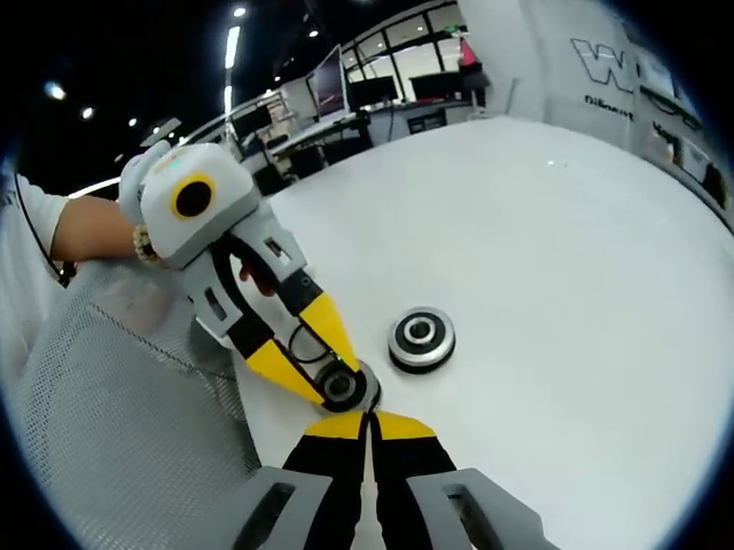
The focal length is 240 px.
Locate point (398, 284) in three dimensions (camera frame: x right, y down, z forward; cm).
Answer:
(2.5, -0.6, 20.7)

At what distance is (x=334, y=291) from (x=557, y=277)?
0.663 ft

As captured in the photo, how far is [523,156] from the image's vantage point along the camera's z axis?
14.12 inches

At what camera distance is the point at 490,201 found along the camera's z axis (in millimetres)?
264

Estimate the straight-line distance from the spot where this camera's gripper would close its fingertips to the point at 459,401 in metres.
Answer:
0.05

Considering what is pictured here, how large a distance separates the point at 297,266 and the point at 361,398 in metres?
0.09

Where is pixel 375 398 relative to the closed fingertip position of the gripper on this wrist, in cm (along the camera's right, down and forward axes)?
(-0.1, 0.1, 0.9)

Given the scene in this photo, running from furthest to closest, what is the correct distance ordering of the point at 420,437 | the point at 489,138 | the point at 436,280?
the point at 489,138 > the point at 436,280 > the point at 420,437

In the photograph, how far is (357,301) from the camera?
0.21 metres

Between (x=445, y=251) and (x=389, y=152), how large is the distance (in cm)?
44.1

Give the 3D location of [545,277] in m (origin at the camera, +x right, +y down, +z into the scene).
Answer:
(0.147, -0.012, 0.164)

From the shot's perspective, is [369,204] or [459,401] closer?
[459,401]

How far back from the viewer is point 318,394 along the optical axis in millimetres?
124

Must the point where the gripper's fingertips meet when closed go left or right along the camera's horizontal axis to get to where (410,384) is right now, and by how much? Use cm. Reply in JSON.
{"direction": "right", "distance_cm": 2.1}

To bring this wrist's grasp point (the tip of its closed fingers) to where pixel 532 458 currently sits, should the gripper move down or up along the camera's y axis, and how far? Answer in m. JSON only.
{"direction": "down", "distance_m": 0.029}

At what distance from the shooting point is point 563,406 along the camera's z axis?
0.10 m

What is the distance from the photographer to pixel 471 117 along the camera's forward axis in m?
1.58

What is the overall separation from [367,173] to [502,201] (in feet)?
0.93

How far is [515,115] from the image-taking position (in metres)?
1.23

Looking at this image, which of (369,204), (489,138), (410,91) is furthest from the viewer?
(410,91)

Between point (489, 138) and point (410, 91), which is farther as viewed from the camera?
point (410, 91)

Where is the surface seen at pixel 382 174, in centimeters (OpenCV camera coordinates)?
(2.4, -21.9, 41.4)

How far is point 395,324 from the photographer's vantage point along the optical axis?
156 millimetres

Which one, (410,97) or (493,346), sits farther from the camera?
(410,97)

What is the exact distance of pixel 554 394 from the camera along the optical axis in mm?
105

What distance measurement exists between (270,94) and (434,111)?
335.6cm

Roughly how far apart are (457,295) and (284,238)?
0.13 meters
